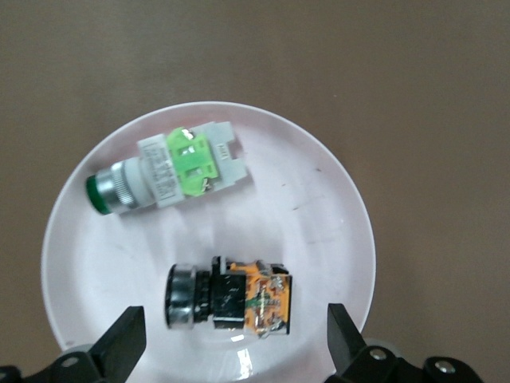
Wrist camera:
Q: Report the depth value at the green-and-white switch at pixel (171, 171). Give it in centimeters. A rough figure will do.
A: Relative to the camera, the green-and-white switch at pixel (171, 171) sits at a depth of 16 cm.
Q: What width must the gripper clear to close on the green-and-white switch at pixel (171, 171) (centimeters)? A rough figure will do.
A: The green-and-white switch at pixel (171, 171) is roughly 4 cm across.
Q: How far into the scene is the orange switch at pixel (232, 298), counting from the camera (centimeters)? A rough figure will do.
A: The orange switch at pixel (232, 298) is at a depth of 16 cm.
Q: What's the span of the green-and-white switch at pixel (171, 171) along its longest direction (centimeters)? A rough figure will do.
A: The length of the green-and-white switch at pixel (171, 171) is about 8 cm.
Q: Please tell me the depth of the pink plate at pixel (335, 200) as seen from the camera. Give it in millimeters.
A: The pink plate at pixel (335, 200) appears at a camera distance of 188 mm.
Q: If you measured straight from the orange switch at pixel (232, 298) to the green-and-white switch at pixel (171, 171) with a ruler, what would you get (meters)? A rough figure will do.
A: Measured point to point, the orange switch at pixel (232, 298) and the green-and-white switch at pixel (171, 171) are 0.07 m apart.
